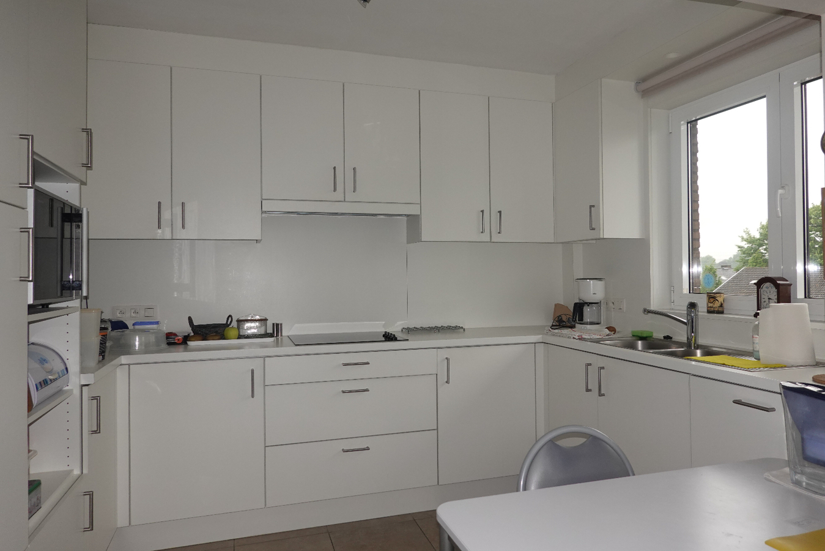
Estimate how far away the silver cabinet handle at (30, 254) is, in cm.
141.3
